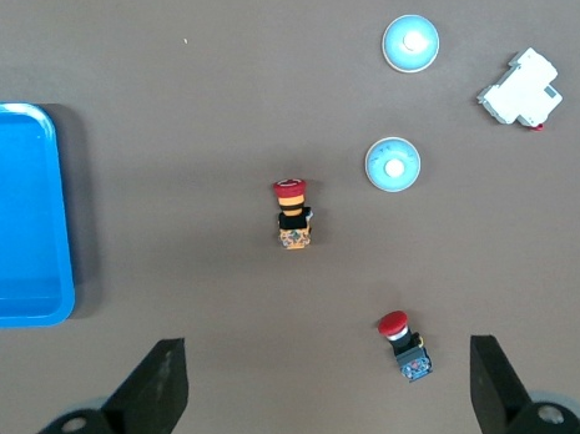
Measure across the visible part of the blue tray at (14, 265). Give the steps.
Actual span ~ 26.4 cm
Opposite edges: (16, 104), (16, 326)
Span in the image = 326 - 104 = 222 px
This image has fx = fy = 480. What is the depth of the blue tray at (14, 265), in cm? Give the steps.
Distance = focal length * actual span / span in the image = 480 * 26.4 / 222 = 57.1 cm
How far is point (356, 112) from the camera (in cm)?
56.5
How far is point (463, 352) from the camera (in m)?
0.604
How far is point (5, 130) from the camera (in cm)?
56.4
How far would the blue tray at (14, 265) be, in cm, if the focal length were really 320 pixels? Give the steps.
Distance = focal length * actual span / span in the image = 320 * 26.4 / 222 = 38.1 cm
